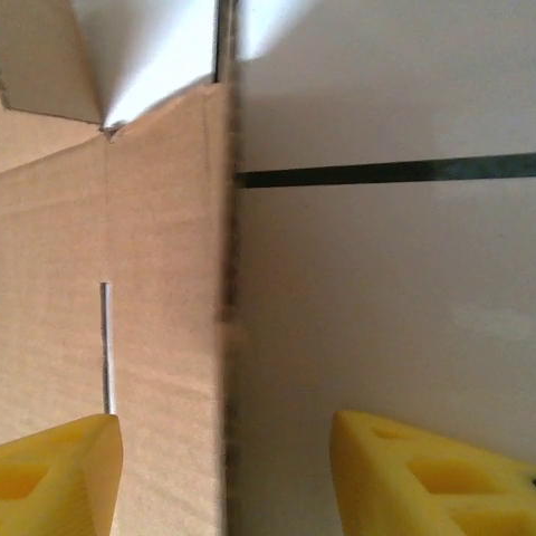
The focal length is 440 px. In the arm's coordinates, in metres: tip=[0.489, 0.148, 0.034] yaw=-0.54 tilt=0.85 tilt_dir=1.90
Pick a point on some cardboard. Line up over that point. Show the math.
Cardboard: at (27, 209)
Going straight down, the gripper lands at: (280, 414)
Gap right in the picture ≈ -0.127 m
Gap up in the picture ≈ 0.068 m
Picture right, in the arm's axes = (cos(yaw), sin(yaw)) = (cos(-0.54), sin(-0.54)) = (0.858, -0.514)
Picture up, in the arm's axes = (-sin(yaw), cos(yaw)) = (0.514, 0.858)
Move = gap right * picture right + gap up * picture up = -0.127 * (0.858, -0.514) + 0.068 * (0.514, 0.858) = (-0.074, 0.124) m
New position = tip + move = (0.489, 0.148) + (-0.074, 0.124) = (0.415, 0.272) m
Length of the move = sqrt((-0.074)^2 + 0.124^2) = 0.144 m
Lined up already (within 0.02 m)? 0.144 >= 0.02, so no
